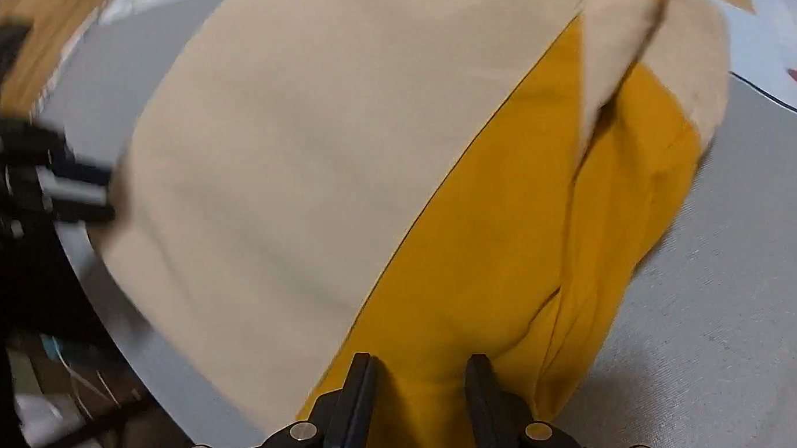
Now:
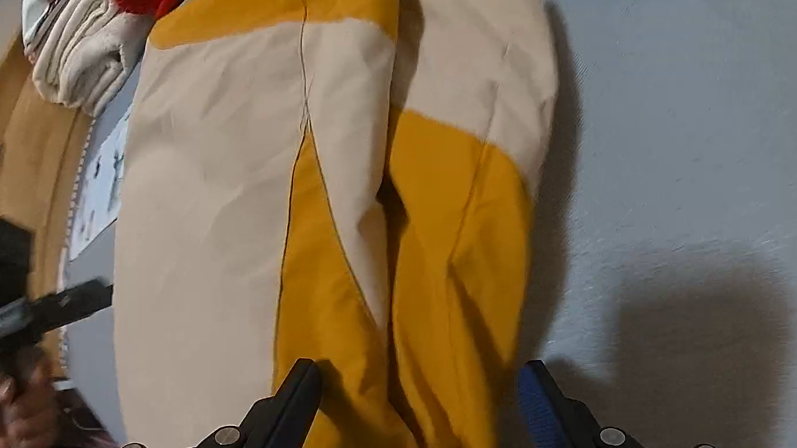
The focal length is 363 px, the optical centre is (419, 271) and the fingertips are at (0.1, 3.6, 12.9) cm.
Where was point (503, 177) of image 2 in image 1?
[689, 149]
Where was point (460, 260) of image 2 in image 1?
[660, 174]
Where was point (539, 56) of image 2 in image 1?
[720, 99]
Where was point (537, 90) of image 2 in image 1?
[714, 117]
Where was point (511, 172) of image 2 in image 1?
[693, 149]
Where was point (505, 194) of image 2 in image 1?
[687, 160]
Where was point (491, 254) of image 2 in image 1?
[670, 187]
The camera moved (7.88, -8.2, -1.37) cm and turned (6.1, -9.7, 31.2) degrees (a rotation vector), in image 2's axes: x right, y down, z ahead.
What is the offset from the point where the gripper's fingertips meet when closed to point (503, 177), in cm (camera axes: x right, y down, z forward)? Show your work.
Match in image 1: (689, 149)
Lens distortion: too large to triangulate
Depth: about 13.9 cm
Right of the camera: about 3.4 cm
Down from the camera: about -3.8 cm
From the fingertips = (right, down, depth) - fingertips = (3.4, -3.8, 13.9) - (0.1, 3.6, 12.9) = (3.3, -7.4, 1.0) cm
Between the fingers? no
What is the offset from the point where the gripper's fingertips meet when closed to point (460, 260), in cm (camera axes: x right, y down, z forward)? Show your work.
Match in image 1: (660, 174)
Lens distortion: too large to triangulate
Depth: about 13.7 cm
Right of the camera = (x - centre x) * depth / focal length = (460 - 419) * 13.7 / 363 = 1.5 cm
Down from the camera = (y - centre y) * depth / focal length = (260 - 271) * 13.7 / 363 = -0.4 cm
From the fingertips = (right, down, depth) - fingertips = (1.5, -0.4, 13.7) - (0.1, 3.6, 12.9) = (1.4, -4.0, 0.8) cm
Between the fingers? no
